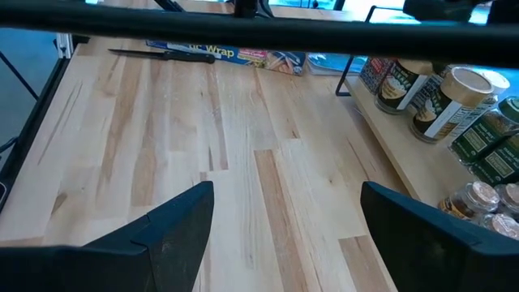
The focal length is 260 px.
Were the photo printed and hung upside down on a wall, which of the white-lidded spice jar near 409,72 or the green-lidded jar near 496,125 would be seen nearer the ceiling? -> The green-lidded jar
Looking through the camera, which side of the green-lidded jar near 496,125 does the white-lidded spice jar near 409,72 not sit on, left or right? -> Right
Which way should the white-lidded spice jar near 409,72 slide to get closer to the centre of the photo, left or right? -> Left
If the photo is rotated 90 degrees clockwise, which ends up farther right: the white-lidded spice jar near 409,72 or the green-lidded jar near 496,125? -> The white-lidded spice jar
